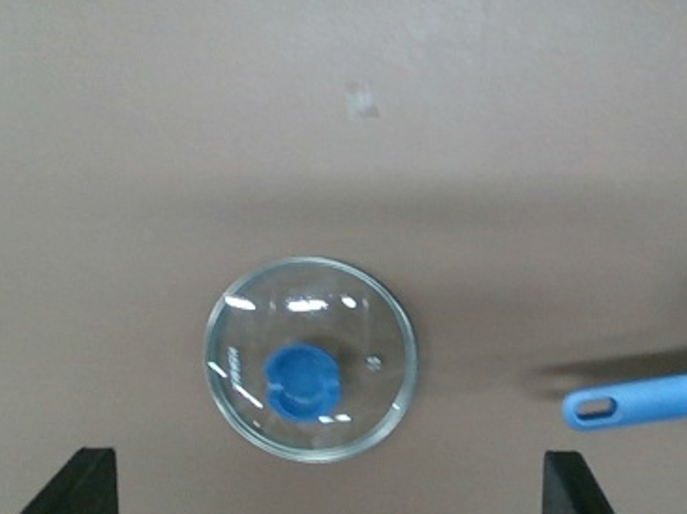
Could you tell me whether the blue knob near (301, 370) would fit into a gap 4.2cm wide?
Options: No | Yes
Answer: No
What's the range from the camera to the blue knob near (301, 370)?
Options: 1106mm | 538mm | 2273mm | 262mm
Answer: 538mm
